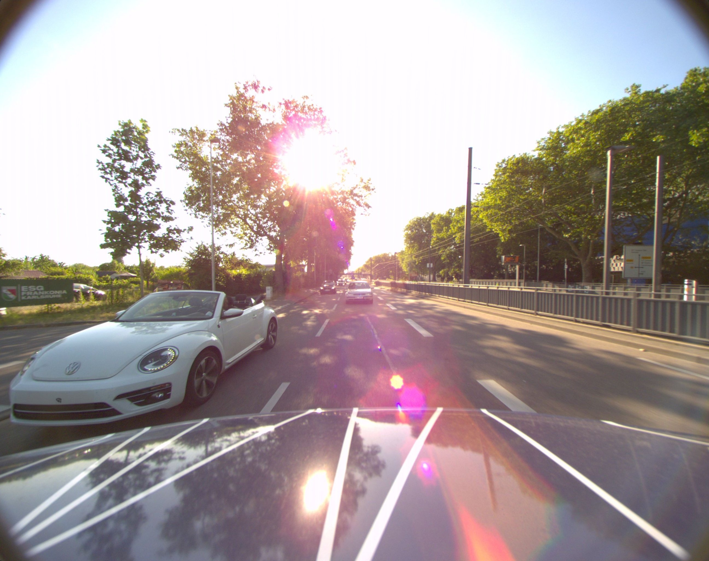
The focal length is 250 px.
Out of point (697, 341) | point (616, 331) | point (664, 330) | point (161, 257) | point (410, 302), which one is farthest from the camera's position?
point (410, 302)

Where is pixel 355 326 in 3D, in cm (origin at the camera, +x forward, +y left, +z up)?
(863, 0, -151)

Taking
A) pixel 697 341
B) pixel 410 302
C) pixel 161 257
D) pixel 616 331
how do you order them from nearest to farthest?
pixel 697 341
pixel 616 331
pixel 161 257
pixel 410 302

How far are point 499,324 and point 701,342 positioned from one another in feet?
14.2

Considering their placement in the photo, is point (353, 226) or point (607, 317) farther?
point (353, 226)

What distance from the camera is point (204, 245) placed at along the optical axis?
19995 mm

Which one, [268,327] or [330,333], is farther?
[330,333]

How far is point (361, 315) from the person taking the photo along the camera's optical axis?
11.1 meters

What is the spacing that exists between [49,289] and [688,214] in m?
62.5

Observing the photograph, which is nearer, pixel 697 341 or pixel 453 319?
pixel 697 341

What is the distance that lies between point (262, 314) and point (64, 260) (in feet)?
295

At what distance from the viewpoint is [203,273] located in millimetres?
20154

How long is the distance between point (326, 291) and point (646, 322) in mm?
23371

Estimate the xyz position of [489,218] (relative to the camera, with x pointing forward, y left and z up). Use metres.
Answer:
(31.97, -17.12, 8.32)

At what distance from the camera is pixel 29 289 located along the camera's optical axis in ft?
30.5

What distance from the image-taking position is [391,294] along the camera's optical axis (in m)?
25.1

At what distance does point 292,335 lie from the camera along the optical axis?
7.53m

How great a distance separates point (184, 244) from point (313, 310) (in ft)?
23.5

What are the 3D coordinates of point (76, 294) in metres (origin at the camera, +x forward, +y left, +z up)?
(10.88, 12.21, -0.49)

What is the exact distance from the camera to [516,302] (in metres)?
9.46

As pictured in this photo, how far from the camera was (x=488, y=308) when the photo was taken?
11.3m

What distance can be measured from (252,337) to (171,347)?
5.95 feet

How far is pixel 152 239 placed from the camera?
1143 cm
